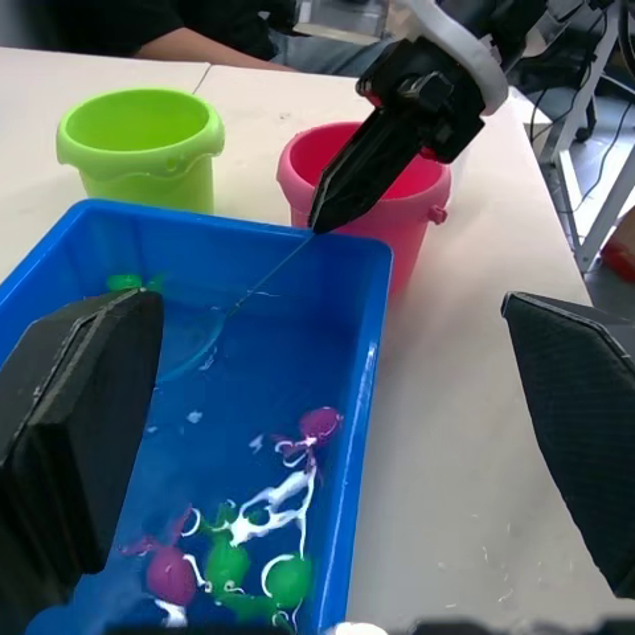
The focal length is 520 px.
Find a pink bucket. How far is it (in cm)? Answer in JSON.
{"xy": [414, 199], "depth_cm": 31.0}
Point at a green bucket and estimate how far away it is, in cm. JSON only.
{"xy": [123, 159], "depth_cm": 35.4}
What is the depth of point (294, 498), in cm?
25.7
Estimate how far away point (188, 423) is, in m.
0.289
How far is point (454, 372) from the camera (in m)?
0.331
